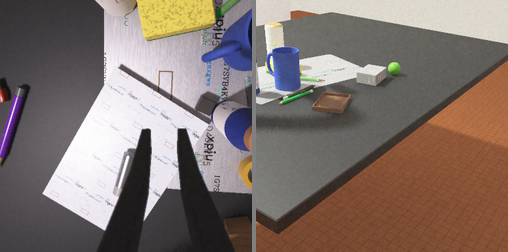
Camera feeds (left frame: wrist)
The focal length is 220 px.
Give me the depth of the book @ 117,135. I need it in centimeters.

33.4

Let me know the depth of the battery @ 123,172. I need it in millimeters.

325

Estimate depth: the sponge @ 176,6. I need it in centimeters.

26.0

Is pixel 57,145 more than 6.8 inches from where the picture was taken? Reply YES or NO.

YES

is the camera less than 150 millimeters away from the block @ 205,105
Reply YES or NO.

NO

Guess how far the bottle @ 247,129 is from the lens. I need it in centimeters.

18.9

